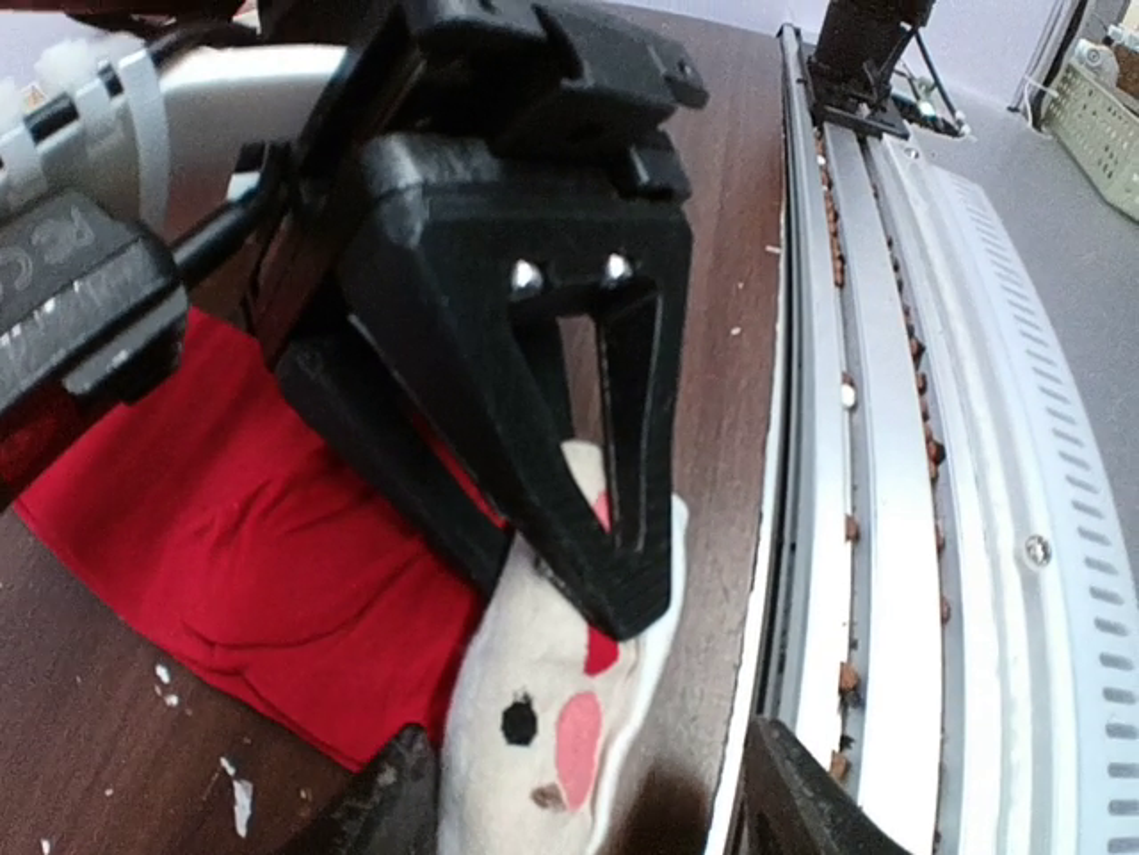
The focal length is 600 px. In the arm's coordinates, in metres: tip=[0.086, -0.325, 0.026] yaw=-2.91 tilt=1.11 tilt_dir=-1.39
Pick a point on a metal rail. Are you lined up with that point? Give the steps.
Metal rail: at (917, 446)
Where the gripper would land, going straight down: (591, 751)
Error right in the image ~ 0.105 m
Error up in the image ~ 0.088 m
Image right, in the arm's axes = (cos(yaw), sin(yaw)) = (cos(-2.91), sin(-2.91)) = (-0.973, -0.230)
Image up, in the arm's axes = (-sin(yaw), cos(yaw)) = (0.230, -0.973)
Move = error right * image right + error up * image up = 0.105 * (-0.973, -0.230) + 0.088 * (0.230, -0.973) = (-0.082, -0.110) m
Goal = tip + move = (0.086, -0.325) + (-0.082, -0.110) = (0.004, -0.435) m
Distance to move = sqrt((-0.082)**2 + (-0.110)**2) = 0.137 m
Lined up (within 0.02 m)? 0.137 >= 0.02, so no
